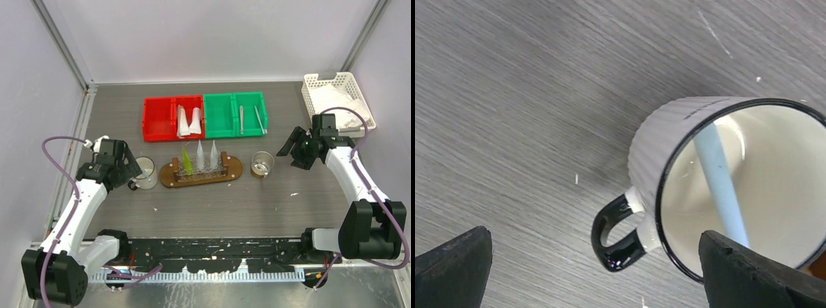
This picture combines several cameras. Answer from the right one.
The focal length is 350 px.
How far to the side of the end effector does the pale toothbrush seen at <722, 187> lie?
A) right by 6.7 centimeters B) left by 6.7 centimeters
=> A
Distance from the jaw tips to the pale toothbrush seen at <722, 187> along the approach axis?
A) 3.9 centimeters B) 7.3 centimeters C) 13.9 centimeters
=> A
